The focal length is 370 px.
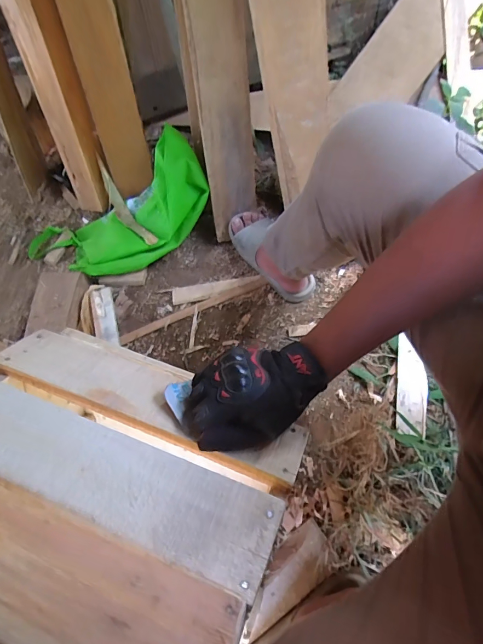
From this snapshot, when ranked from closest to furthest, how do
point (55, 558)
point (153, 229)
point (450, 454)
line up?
1. point (55, 558)
2. point (450, 454)
3. point (153, 229)

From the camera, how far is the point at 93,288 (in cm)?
95.4

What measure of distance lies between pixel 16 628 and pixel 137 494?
11.7 cm

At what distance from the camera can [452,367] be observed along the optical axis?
0.472 metres

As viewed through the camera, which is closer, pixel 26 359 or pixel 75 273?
pixel 26 359

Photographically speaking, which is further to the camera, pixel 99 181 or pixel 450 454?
pixel 99 181

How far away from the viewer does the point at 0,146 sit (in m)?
1.433

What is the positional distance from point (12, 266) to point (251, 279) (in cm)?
73.2

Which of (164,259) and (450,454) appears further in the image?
(164,259)

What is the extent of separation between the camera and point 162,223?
1.001 metres

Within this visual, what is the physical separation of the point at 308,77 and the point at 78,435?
0.840 meters

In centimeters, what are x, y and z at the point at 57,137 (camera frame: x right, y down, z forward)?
(-52.4, -52.4, 105.0)

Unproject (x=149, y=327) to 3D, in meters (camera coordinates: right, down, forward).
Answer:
(-0.236, 0.013, 0.947)

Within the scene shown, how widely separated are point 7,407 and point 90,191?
0.865m

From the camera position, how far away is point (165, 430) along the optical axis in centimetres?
40.4

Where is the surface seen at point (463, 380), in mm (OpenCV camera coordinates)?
(279, 74, 465)

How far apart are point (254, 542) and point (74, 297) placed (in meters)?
0.831

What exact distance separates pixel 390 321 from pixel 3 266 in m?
1.162

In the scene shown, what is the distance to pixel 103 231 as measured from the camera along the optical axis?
1075 mm

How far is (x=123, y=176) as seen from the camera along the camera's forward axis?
1.082m

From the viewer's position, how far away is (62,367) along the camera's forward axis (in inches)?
18.30

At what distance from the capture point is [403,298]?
375mm

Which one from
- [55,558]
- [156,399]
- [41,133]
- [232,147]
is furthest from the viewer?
[41,133]
